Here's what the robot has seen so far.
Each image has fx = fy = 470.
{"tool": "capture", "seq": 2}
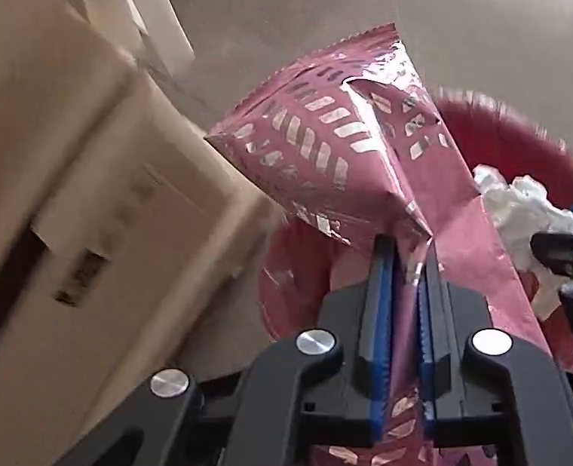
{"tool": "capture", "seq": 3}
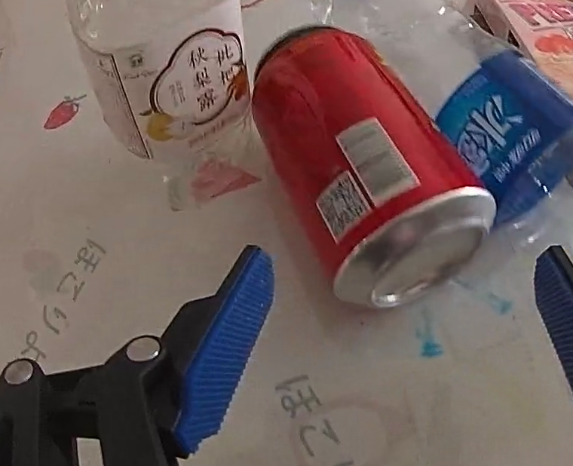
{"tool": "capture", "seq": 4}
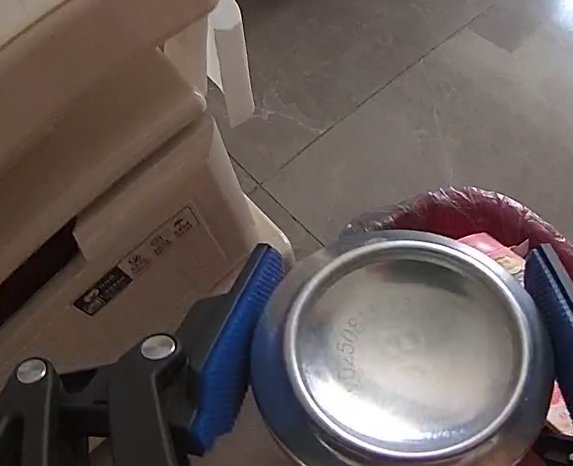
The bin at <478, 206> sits 319 millimetres from the camera.
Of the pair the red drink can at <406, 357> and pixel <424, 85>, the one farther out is pixel <424, 85>.
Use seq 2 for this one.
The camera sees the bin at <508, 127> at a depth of 277 millimetres.
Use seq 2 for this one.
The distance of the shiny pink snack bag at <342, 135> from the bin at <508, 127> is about 211 millimetres.
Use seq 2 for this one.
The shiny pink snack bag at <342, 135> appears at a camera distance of 117 millimetres.
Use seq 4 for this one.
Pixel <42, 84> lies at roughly 164 millimetres from the camera.
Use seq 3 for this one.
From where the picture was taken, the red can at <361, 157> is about 144 millimetres away.
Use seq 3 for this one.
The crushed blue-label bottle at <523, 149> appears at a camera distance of 151 millimetres.
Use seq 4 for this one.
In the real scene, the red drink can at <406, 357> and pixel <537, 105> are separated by 684 millimetres, point to point.
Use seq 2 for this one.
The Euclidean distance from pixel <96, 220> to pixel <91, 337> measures 118 millimetres.
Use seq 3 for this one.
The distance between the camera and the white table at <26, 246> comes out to 208 millimetres.
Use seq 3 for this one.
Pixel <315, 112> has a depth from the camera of 160 millimetres.
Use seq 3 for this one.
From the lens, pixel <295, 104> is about 167 millimetres away.
